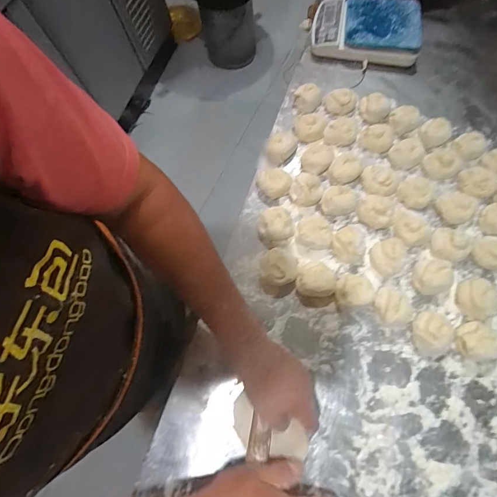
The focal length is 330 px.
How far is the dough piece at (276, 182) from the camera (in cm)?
55.6
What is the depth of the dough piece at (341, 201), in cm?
54.5
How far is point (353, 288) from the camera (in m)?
0.471
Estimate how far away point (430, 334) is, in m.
0.440
